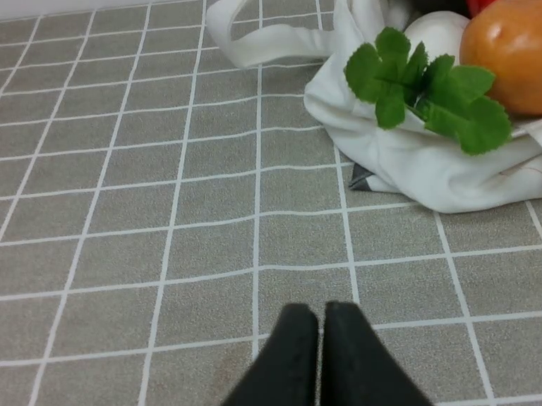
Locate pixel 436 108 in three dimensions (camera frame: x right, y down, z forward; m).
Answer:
(0.076, -0.044, 0.290)

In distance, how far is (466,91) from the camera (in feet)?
0.90

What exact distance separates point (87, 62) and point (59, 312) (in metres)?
0.23

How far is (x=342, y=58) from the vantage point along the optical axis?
0.34m

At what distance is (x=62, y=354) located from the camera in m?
0.29

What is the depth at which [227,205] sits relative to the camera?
0.35 m

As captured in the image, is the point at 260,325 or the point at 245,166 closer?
the point at 260,325

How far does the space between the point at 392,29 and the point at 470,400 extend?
6.28 inches

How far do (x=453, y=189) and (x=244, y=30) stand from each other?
0.25 meters

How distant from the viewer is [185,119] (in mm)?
412

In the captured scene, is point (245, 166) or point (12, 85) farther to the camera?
point (12, 85)

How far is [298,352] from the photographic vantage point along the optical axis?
0.310 feet

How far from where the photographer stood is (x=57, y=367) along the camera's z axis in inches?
11.22

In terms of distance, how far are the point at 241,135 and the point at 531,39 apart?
0.591ft

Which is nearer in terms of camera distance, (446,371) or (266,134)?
(446,371)

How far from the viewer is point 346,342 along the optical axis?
0.10 meters

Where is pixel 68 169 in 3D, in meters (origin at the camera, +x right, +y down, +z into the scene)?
(-0.120, -0.020, 0.387)
